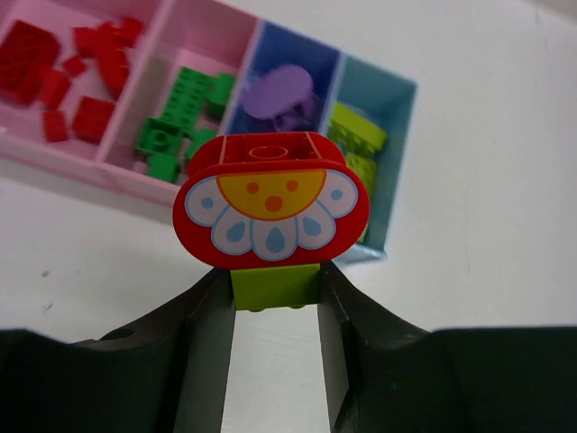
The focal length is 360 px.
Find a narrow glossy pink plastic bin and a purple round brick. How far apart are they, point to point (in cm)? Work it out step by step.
Narrow glossy pink plastic bin: at (207, 36), depth ≈ 33.0 cm
Purple round brick: at (285, 87), depth ≈ 30.2 cm
Gap in the image plane ≈ 9.4 cm
Depth gap = 33.0 - 30.2 = 2.8 cm
Distance = sqrt(gap in the image plane^2 + depth gap^2) = sqrt(9.4^2 + 2.8^2) = 9.8 cm
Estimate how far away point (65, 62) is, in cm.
31.5
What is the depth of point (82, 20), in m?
0.331
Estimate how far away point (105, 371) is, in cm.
4.6
